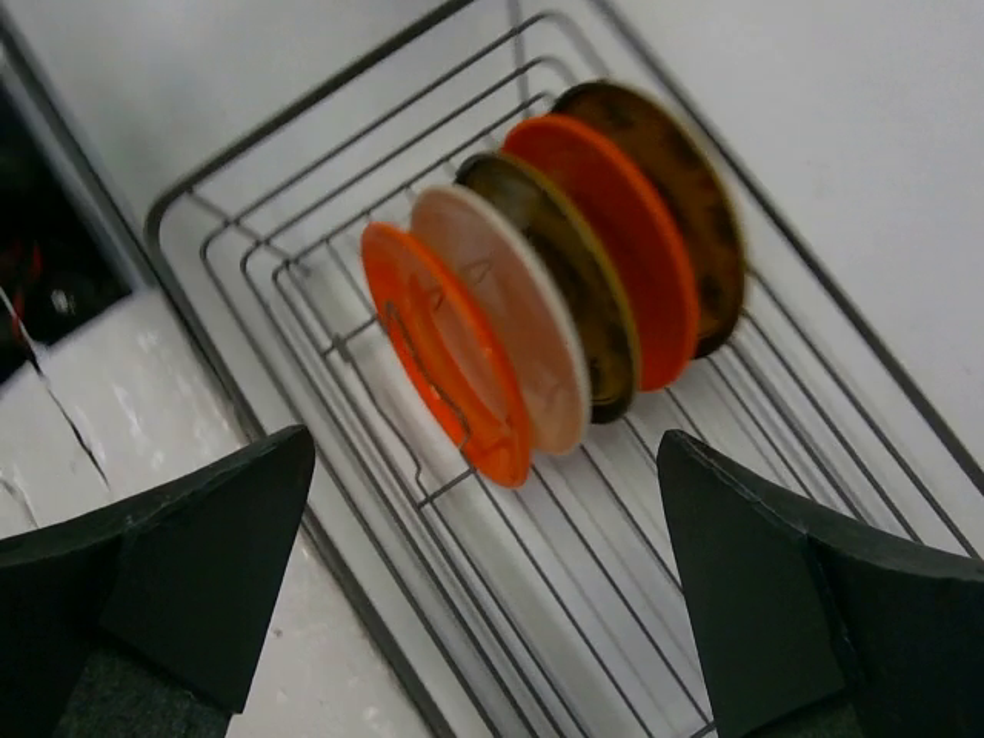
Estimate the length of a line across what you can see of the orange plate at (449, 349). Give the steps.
Actual size ~ 14.0 cm
Edges: (370, 224), (525, 475)
Apparent size = sqrt((525 - 370)**2 + (475 - 224)**2) = 295 px
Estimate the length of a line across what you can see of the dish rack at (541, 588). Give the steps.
Actual size ~ 35.4 cm
Edges: (319, 542), (789, 224)
Apparent size = sqrt((789 - 319)**2 + (542 - 224)**2) = 567 px
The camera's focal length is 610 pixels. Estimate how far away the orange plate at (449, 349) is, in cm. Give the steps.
Depth = focal length * actual size / apparent size = 610 * 14.0 / 295 = 28.9 cm
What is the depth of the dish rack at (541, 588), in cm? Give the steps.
Depth = focal length * actual size / apparent size = 610 * 35.4 / 567 = 38.1 cm
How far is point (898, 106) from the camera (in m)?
0.382
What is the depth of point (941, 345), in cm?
36.2
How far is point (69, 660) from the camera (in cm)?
6.8
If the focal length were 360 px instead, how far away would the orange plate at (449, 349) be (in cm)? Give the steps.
Depth = focal length * actual size / apparent size = 360 * 14.0 / 295 = 17.1 cm
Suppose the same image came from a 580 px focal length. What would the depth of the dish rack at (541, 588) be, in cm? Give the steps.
Depth = focal length * actual size / apparent size = 580 * 35.4 / 567 = 36.2 cm
